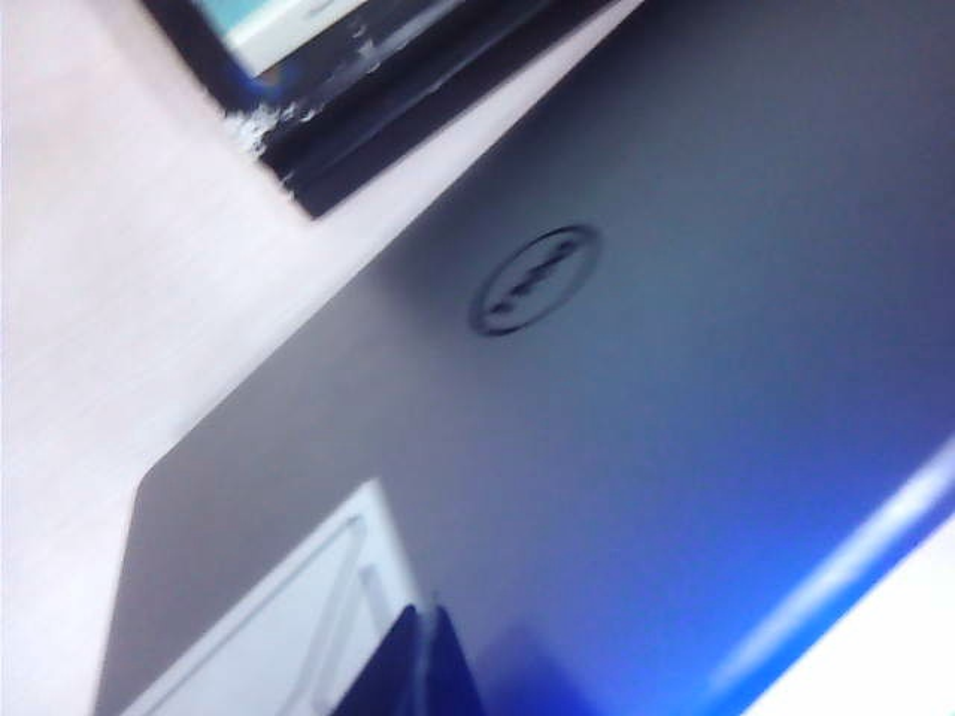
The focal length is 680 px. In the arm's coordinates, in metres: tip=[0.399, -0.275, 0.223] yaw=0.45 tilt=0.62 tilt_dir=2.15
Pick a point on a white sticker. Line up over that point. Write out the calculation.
White sticker: pixel (284, 633)
Where the gripper would land: (506, 501)
Error right in the image: about -0.039 m
Error up in the image: about -0.016 m
Image right, in the arm's axes = (cos(yaw), sin(yaw)) = (cos(0.45), sin(0.45)) = (0.900, 0.435)
Image up, in the arm's axes = (-sin(yaw), cos(yaw)) = (-0.435, 0.900)
Move = error right * image right + error up * image up = -0.039 * (0.900, 0.435) + (-0.016) * (-0.435, 0.900) = (-0.028, -0.031) m
New position = tip + move = (0.399, -0.275) + (-0.028, -0.031) = (0.371, -0.306) m
Length of the move = sqrt((-0.028)^2 + (-0.031)^2) = 0.042 m
Already lined up (within 0.02 m)? 0.042 >= 0.02, so no
